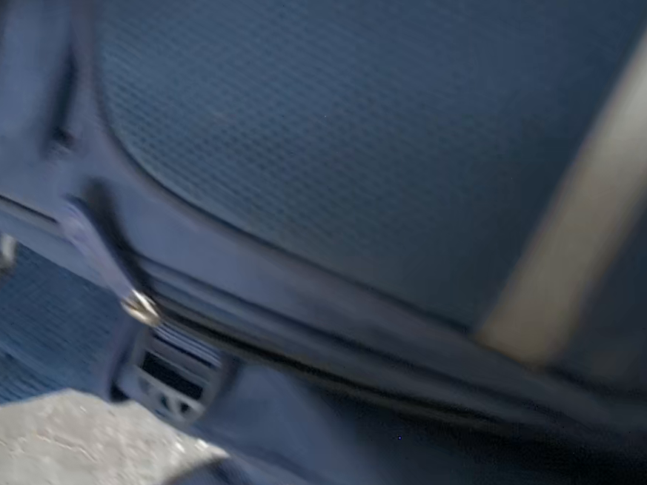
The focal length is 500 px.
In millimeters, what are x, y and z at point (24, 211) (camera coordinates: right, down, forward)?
(-98, -10, 151)

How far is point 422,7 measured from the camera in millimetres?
99

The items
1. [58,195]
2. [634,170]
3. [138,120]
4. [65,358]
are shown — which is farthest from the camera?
[65,358]

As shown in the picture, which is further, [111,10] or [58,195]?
[58,195]

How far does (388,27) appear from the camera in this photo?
100 mm

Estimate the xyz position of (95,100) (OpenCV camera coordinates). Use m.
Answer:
(-0.055, -0.032, 0.115)

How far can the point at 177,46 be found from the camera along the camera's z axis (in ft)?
0.363

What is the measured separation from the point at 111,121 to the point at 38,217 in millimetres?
56

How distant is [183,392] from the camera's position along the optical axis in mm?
142

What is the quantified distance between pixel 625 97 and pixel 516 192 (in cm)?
1.9

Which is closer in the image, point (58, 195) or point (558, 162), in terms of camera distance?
point (558, 162)

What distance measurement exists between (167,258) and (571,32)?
9.2 centimetres

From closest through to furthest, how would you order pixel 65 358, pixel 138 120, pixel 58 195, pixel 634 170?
pixel 634 170, pixel 138 120, pixel 58 195, pixel 65 358

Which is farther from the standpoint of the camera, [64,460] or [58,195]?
[64,460]

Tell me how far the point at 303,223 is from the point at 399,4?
0.135 feet

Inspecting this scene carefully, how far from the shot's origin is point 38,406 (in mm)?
229

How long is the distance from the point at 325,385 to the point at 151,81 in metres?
0.080

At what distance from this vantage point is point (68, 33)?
131 mm

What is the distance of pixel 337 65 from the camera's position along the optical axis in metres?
0.103

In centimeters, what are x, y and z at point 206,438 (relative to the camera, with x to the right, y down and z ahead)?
(-3.6, 5.7, 14.5)

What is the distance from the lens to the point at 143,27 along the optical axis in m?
0.113

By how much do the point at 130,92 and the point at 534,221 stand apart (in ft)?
0.288

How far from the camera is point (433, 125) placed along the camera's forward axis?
98 mm
